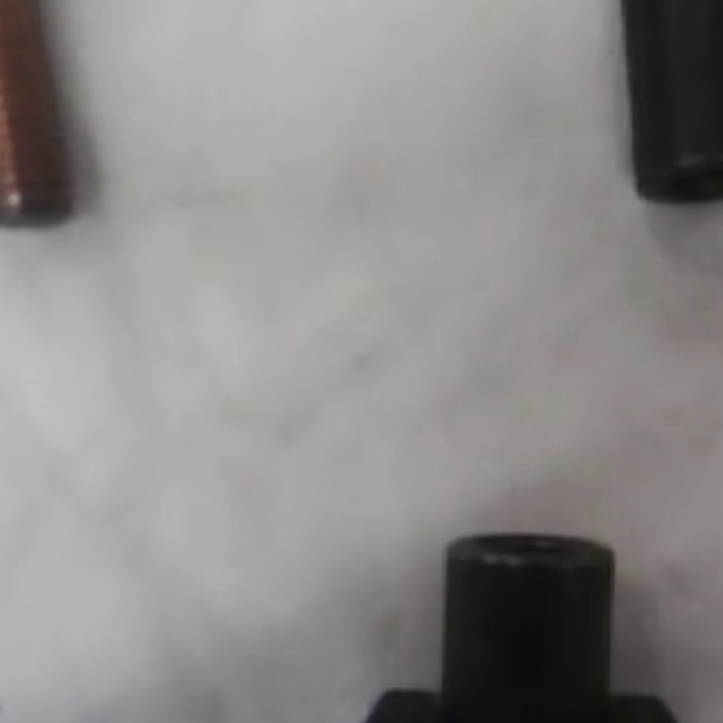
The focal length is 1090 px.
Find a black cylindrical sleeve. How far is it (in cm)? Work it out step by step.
Pixel: (529, 706)
Endpoints: (440, 710), (605, 713)
Size in pixels = √((605 − 440)² + (713 − 710)²) = 165 px
Physical size ≈ 1.7 cm
Depth = focal length × physical size ÷ size in pixels = 1090 × 1.7 ÷ 165 = 11.2 cm
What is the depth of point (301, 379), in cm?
12.4
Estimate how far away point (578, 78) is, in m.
0.124
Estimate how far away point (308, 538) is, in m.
0.125
